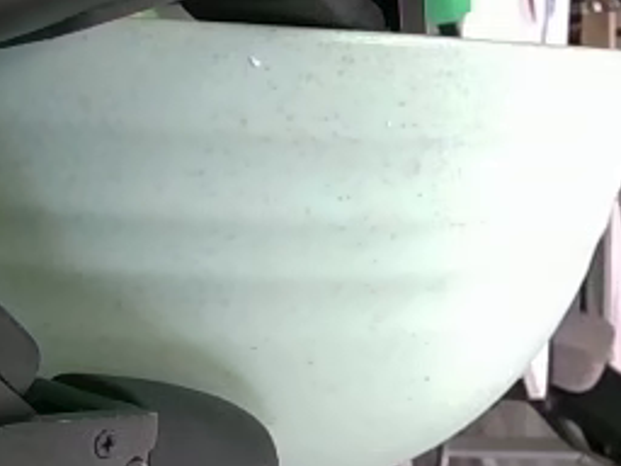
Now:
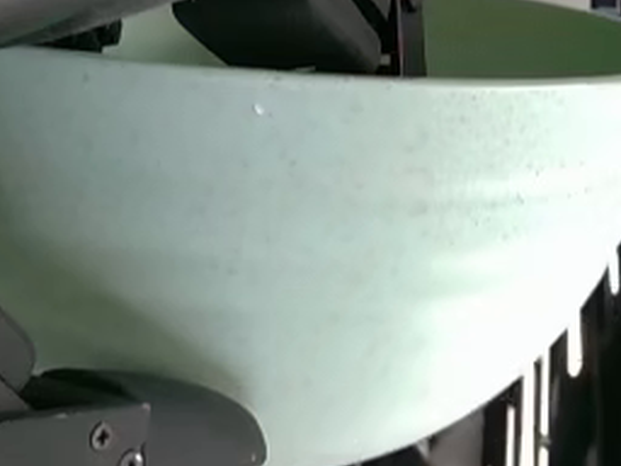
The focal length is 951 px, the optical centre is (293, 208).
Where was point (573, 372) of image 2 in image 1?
out of view
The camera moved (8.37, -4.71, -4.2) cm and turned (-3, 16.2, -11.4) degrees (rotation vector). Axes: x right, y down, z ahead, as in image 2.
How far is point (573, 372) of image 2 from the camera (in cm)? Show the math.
In image 1: out of view, so can't triangulate
Estimated depth ≈ 685.3 cm
